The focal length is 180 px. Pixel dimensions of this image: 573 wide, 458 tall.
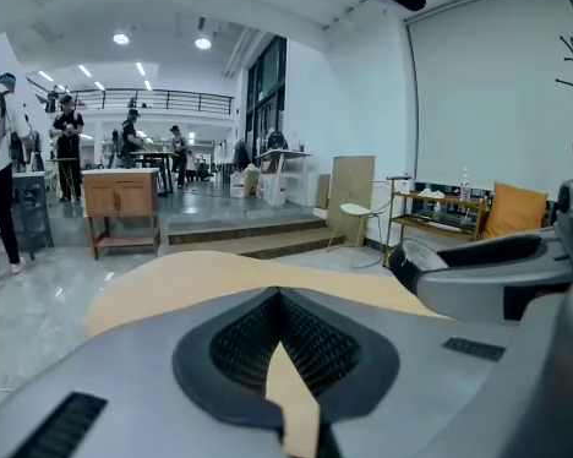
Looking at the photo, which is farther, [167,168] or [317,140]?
[167,168]

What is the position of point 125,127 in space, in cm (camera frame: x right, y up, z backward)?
(-247.4, 145.2, -197.9)

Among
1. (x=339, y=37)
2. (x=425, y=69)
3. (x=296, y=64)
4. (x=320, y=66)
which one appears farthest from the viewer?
(x=296, y=64)

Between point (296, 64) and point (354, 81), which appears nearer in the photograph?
point (354, 81)

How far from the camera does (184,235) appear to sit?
153.4cm

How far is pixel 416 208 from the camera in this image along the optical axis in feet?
5.594

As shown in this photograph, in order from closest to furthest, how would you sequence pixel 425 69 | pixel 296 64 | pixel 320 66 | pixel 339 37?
1. pixel 425 69
2. pixel 339 37
3. pixel 320 66
4. pixel 296 64

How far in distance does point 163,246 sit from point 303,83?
3114 millimetres

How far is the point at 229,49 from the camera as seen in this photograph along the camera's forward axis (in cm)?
417.9

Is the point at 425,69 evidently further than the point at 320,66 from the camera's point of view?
No

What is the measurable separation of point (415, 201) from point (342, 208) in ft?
2.652

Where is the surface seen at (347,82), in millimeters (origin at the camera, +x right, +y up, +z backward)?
(781, 1774, -1796)

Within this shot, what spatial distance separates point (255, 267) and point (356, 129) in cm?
200.6

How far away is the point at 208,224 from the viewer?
71.88 inches

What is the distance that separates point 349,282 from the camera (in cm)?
55.0

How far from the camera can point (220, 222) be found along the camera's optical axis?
75.48 inches

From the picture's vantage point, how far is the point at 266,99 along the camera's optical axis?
4178 mm

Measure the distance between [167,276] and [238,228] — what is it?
133.0 centimetres

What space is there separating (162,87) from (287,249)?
6192 mm

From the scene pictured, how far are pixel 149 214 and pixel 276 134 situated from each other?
7.117 feet

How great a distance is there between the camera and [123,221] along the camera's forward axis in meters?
1.461

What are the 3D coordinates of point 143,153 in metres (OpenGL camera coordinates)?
(-2.165, 1.071, -2.199)

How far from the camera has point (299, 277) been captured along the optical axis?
0.570 m
